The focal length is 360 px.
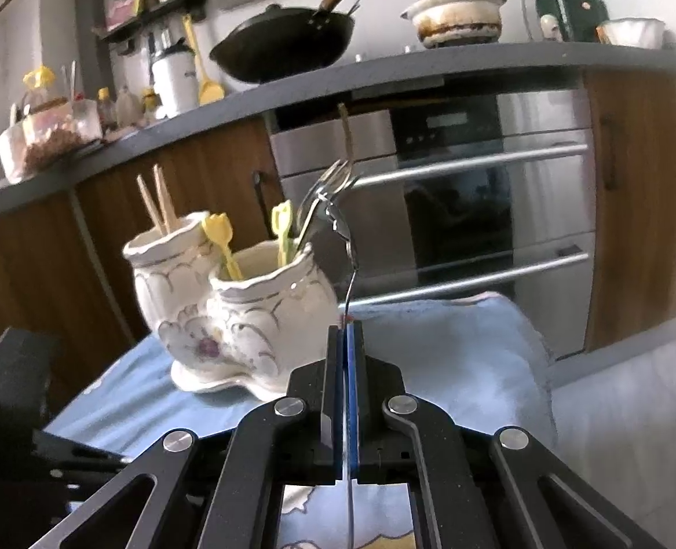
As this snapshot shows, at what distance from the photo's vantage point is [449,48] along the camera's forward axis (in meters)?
0.46

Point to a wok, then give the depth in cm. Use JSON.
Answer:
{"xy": [282, 40], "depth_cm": 62.8}

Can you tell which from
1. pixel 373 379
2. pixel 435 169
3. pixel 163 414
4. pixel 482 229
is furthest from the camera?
pixel 482 229

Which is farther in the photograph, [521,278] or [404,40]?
[404,40]

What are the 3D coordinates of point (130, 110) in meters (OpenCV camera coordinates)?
(-0.696, -0.528, 0.949)

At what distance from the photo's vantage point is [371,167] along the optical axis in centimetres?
57.5

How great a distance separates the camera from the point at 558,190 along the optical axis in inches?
22.06

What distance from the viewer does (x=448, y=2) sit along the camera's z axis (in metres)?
0.61

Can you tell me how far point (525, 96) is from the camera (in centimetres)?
50.0

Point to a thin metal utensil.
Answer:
(350, 271)

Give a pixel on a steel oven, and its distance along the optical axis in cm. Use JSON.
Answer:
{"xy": [461, 190], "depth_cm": 57.9}

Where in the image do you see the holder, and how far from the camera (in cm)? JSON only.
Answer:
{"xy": [230, 318], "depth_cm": 24.0}

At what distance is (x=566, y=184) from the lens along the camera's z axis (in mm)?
553

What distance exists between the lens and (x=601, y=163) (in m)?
0.53

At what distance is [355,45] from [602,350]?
1.15 metres

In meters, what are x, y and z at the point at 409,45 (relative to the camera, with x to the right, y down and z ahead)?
(0.227, -0.724, 0.949)

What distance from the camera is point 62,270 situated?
0.58 metres

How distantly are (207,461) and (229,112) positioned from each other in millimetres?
563

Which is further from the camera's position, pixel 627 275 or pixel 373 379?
pixel 627 275

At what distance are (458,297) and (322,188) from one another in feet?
1.55

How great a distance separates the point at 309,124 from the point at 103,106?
2.712 feet
